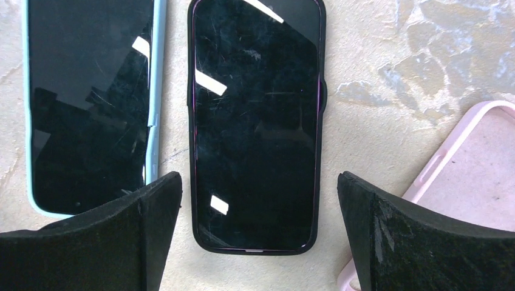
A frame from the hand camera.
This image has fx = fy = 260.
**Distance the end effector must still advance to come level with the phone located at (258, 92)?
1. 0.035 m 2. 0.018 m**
1. 0.035 m

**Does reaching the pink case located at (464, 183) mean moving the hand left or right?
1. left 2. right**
2. right

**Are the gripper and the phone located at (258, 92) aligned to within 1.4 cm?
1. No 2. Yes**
1. No

